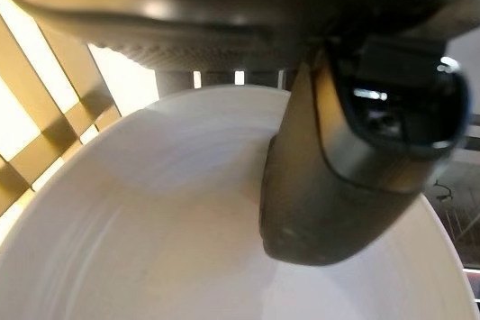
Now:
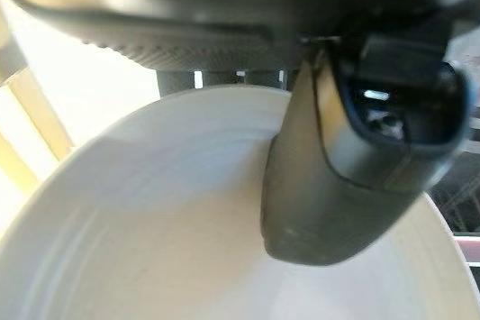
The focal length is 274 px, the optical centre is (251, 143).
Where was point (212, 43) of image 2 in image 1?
on the gripper
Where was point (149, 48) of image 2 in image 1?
on the gripper
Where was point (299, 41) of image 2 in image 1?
on the gripper
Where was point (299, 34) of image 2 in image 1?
on the gripper
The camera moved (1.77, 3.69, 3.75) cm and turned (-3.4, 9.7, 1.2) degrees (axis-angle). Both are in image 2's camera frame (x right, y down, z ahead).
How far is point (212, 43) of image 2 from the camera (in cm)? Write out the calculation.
Match in image 1: it moves with the camera, so can't triangulate
Estimated depth ~ 6.5 cm
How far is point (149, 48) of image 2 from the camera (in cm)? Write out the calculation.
Match in image 1: it moves with the camera, so can't triangulate
Estimated depth ~ 6.8 cm
